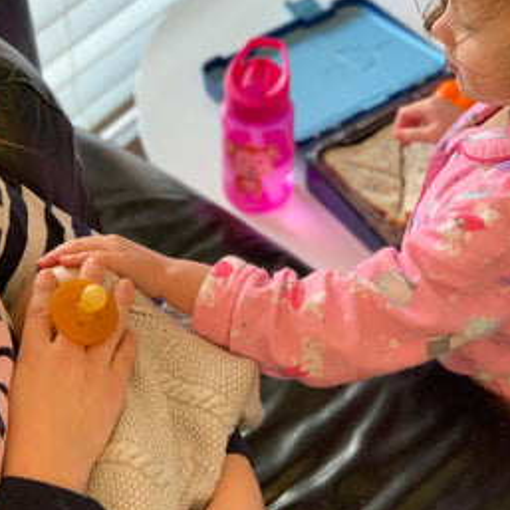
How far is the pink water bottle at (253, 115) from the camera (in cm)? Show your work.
Endpoints: (258, 37), (257, 215)
True size ≈ 22.0 cm
Size in the image = √((258 - 257)² + (215 - 37)²) = 178 px
Focal length ≈ 1060 px
Distance from the camera = focal length × true size / size in the image = 1060 × 22.0 / 178 = 131.0 cm
